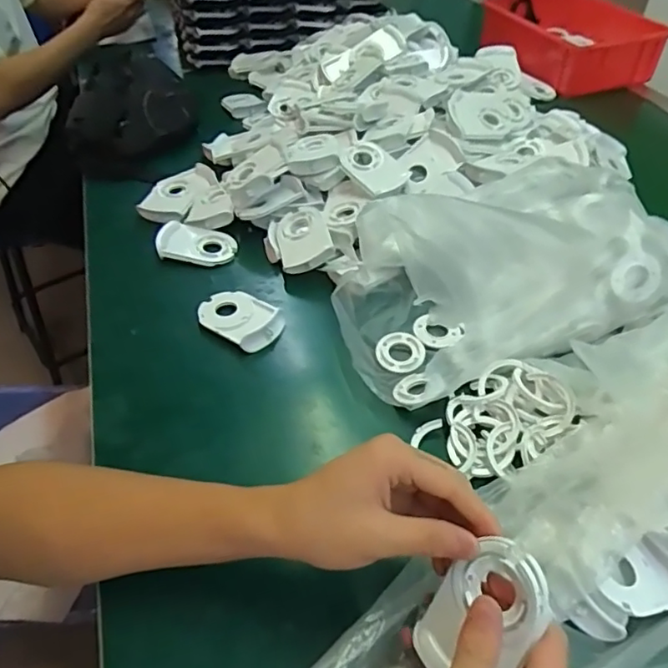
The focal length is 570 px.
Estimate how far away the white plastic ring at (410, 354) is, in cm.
52.5
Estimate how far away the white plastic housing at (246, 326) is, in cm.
54.7
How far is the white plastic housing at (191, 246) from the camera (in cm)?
63.0
